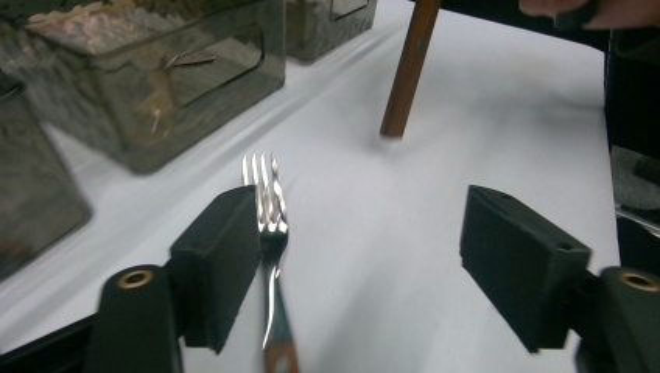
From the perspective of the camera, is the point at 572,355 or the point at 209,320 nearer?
the point at 209,320

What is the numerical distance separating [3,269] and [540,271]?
207 millimetres

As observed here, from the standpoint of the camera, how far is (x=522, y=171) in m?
0.246

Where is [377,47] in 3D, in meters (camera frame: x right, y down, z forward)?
(0.052, -0.153, 0.370)

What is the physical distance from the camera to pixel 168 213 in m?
0.188

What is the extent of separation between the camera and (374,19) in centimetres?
42.7

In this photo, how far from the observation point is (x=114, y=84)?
16.3 cm

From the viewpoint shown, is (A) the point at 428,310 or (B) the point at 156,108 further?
(B) the point at 156,108

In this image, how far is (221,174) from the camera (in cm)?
21.3

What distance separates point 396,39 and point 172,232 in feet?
1.077

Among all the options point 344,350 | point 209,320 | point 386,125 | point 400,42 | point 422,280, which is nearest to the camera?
point 209,320

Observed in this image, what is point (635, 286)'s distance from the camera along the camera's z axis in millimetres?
60

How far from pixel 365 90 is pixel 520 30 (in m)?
0.305

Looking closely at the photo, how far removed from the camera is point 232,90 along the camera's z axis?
238mm

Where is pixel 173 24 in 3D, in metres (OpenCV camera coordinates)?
(-0.153, -0.159, 0.328)

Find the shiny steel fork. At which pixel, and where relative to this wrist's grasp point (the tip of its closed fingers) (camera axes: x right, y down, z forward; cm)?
[266, 226], offset (-4.4, 1.4, 7.2)

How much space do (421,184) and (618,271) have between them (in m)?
0.163

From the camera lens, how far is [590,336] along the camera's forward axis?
6.4 cm
